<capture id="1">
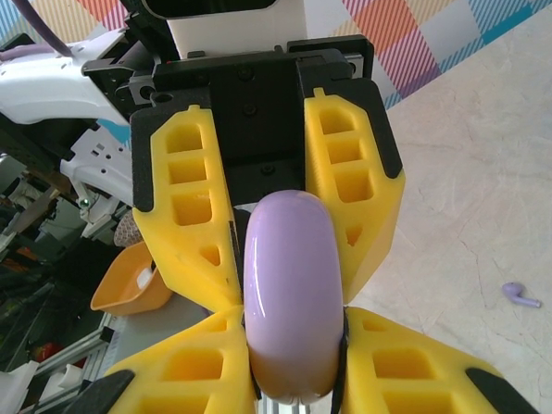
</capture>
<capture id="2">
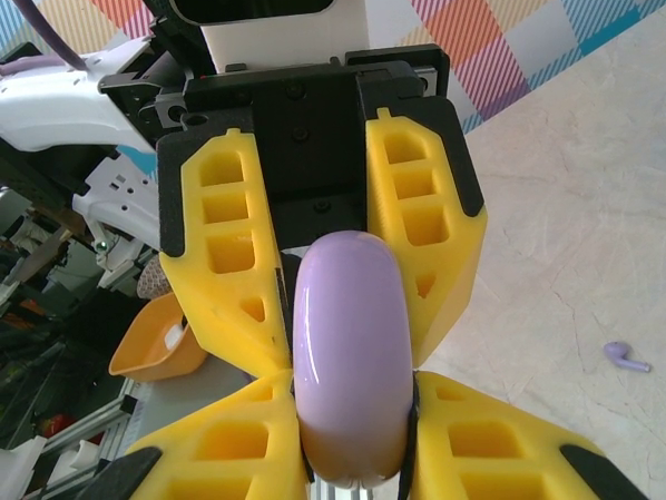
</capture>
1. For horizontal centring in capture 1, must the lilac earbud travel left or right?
Left
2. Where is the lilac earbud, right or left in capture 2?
Right
